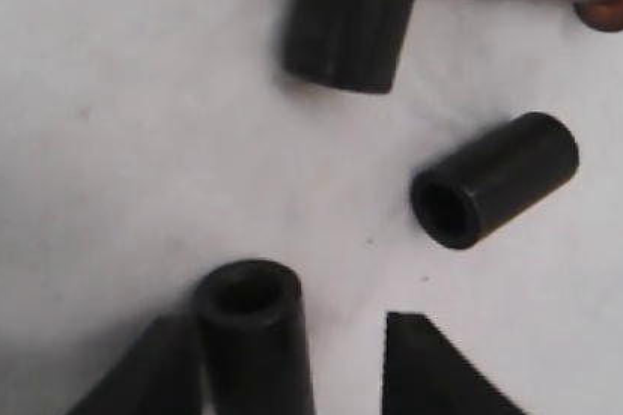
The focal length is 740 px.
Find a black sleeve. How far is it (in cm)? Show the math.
Pixel: (255, 364)
Opposite edges: (207, 374), (309, 357)
Apparent span = sqrt((309 - 207)^2 + (374 - 357)^2) = 103 px
Actual span ≈ 1.7 cm
Distance = focal length * actual span / apparent span = 740 * 1.7 / 103 = 12.2 cm
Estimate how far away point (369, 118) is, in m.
0.140
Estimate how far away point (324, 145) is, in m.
0.135
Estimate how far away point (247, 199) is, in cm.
12.7
